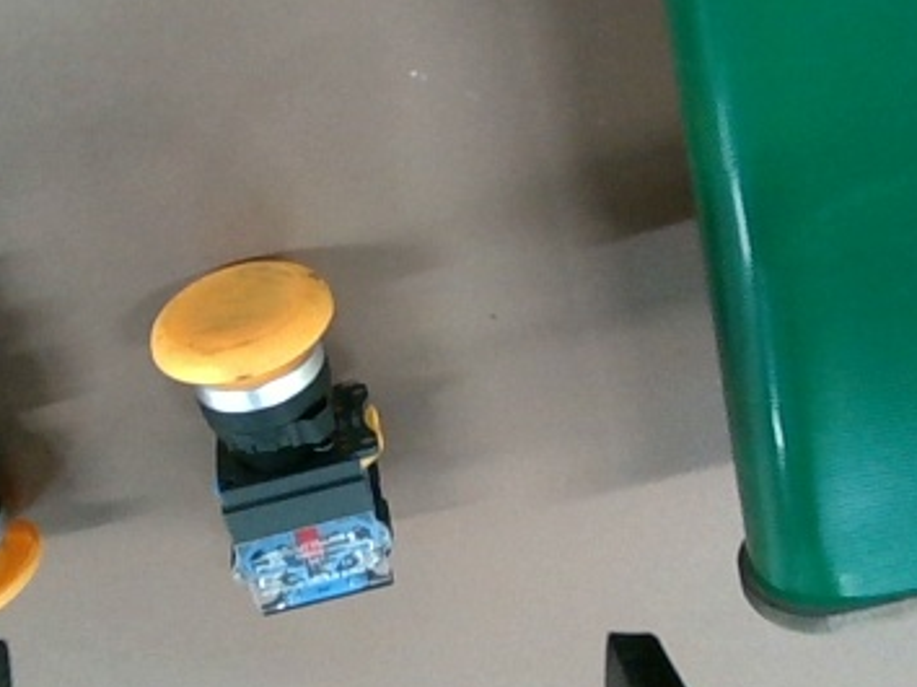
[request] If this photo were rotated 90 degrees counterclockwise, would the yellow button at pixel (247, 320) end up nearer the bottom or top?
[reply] Bottom.
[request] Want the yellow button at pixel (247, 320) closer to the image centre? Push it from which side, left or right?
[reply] Left.
